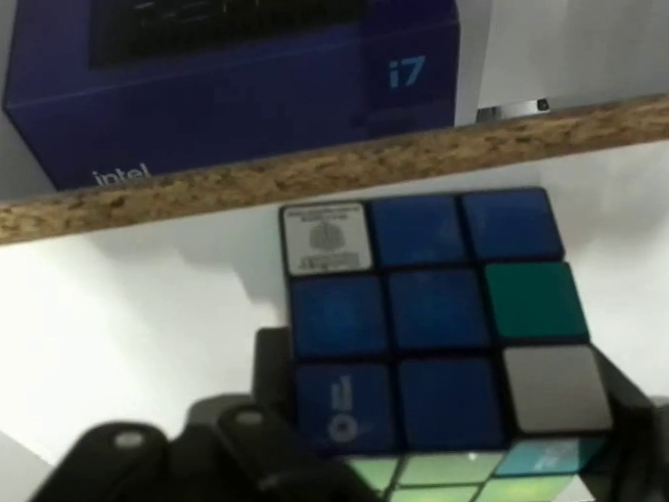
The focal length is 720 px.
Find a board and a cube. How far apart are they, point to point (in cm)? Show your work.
Board: at (59, 326), depth ≈ 19.2 cm
Cube: at (439, 310), depth ≈ 14.5 cm
Gap in the image plane ≈ 9.3 cm
Depth gap = 19.2 − 14.5 = 4.7 cm
Straight-line distance = √(gap in the image plane² + depth gap²) = √(9.3² + 4.7²) = 10.4 cm
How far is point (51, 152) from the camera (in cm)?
29.7
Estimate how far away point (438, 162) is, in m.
0.152
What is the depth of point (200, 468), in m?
0.116
